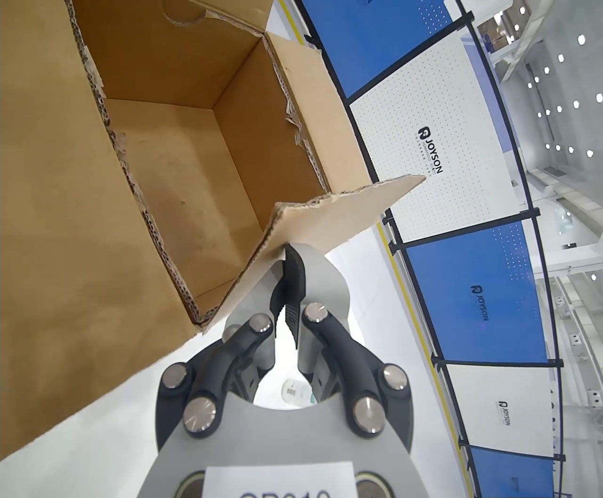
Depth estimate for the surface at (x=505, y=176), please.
approx. 163 centimetres
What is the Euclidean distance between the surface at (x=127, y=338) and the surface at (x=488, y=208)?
approx. 239 centimetres
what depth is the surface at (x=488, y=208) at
approx. 178 centimetres
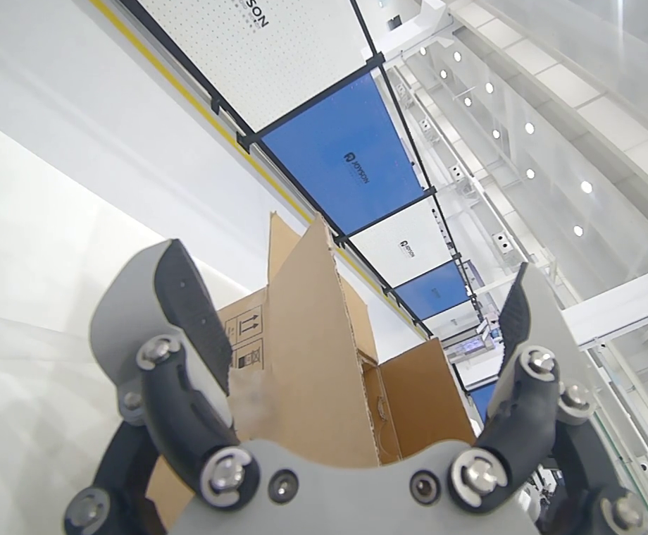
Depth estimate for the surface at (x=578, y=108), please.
approx. 634 centimetres
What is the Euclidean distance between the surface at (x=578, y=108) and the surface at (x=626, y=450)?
approx. 747 centimetres
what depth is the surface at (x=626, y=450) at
approx. 650 centimetres
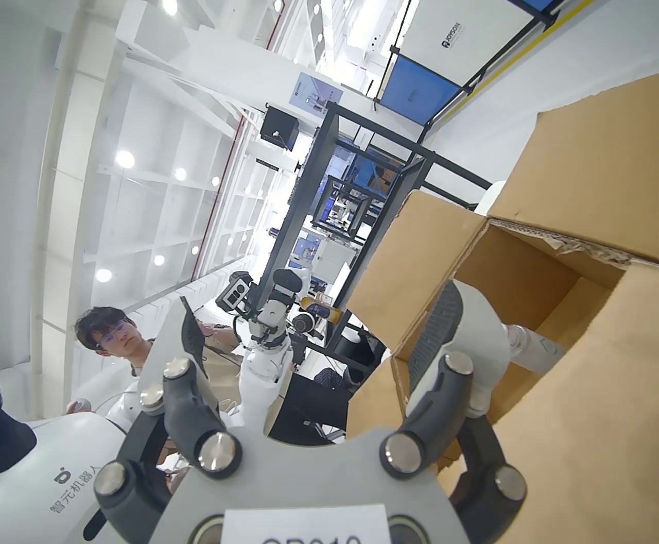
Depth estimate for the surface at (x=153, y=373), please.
approx. 8 centimetres
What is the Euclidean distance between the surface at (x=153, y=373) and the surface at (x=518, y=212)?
approx. 31 centimetres
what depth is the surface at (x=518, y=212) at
approx. 23 centimetres
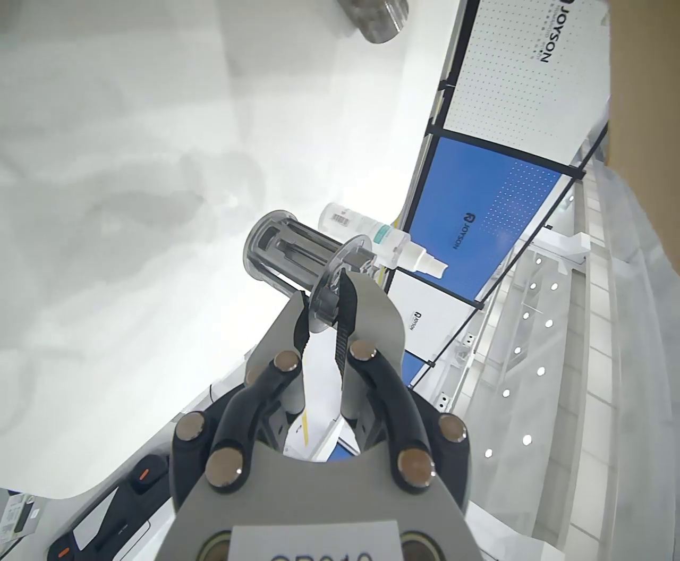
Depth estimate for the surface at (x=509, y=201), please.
approx. 200 centimetres
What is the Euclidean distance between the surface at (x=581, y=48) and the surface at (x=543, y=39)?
approx. 23 centimetres
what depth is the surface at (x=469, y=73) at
approx. 169 centimetres
